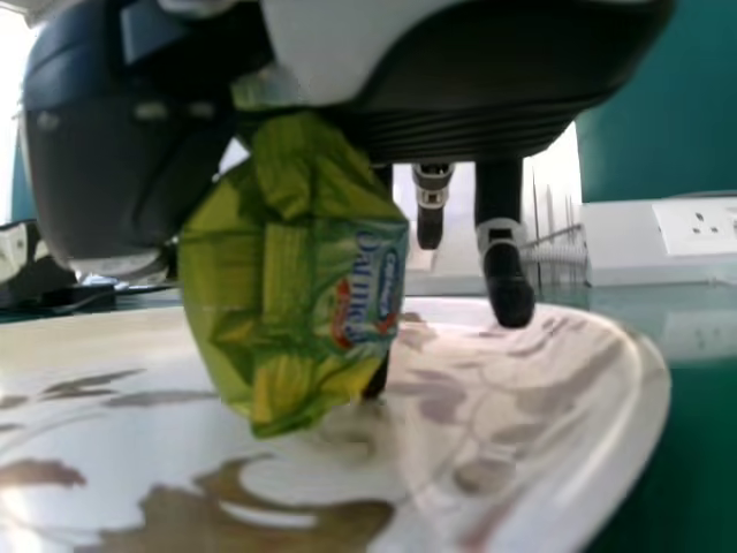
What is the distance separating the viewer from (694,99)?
467 millimetres

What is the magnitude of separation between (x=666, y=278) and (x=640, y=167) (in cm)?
17.0

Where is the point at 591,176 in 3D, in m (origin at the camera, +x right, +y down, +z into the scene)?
(0.257, -0.131, 0.523)

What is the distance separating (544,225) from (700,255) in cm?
20.2

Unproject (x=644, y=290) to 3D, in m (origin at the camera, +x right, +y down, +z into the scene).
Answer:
(0.252, 0.013, 0.396)

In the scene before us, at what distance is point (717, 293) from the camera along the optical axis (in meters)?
0.357

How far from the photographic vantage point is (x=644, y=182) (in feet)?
1.635

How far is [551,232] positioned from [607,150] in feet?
0.436

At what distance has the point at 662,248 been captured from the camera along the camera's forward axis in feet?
1.388

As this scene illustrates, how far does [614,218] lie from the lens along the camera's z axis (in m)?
0.479

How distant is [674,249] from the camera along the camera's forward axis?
0.415 m

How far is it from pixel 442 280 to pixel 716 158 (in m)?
0.397

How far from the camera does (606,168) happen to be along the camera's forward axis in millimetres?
516

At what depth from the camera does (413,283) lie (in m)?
0.495

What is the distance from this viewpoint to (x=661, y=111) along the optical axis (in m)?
0.485

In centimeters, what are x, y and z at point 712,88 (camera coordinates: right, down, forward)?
(42.8, -25.5, 45.6)
